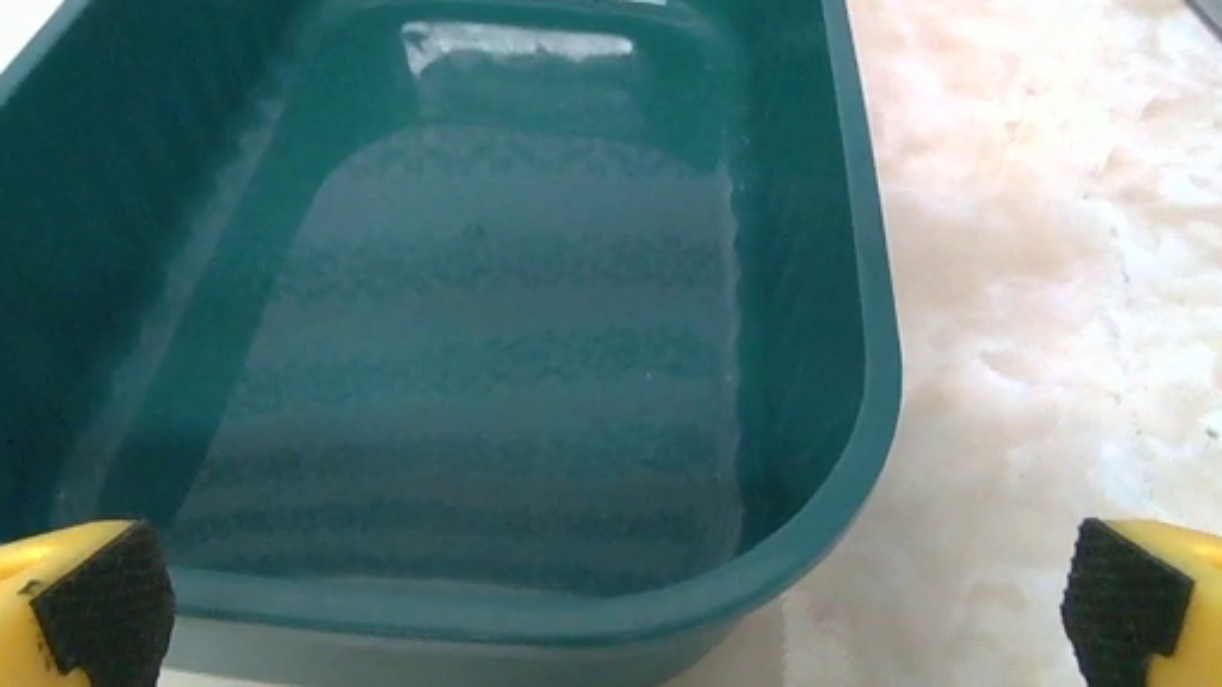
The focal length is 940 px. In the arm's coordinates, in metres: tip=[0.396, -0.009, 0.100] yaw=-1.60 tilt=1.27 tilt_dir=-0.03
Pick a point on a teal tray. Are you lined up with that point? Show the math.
Teal tray: at (452, 254)
Where the gripper would land if it went straight down: (624, 669)
Offset right in the image ≈ -0.043 m
Offset up in the image ≈ 0.123 m
Image right, in the arm's axes = (cos(yaw), sin(yaw)) = (cos(-1.60), sin(-1.60)) = (-0.029, -1.000)
Image up, in the arm's axes = (-sin(yaw), cos(yaw)) = (1.000, -0.029)
Move = offset right × image right + offset up × image up = -0.043 × (-0.029, -1.000) + 0.123 × (1.000, -0.029) = (0.124, 0.039) m
New position = tip + move = (0.396, -0.009) + (0.124, 0.039) = (0.520, 0.030) m
Distance to move = √(0.124² + 0.039²) = 0.130 m
Lined up (within 0.02 m)? 0.130 ≥ 0.02, so no
